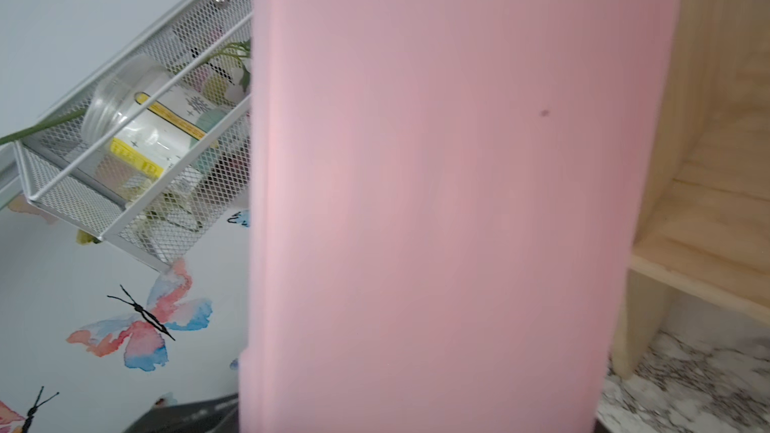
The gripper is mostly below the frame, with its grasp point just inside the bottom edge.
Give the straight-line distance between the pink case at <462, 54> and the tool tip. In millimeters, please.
87mm in a straight line.

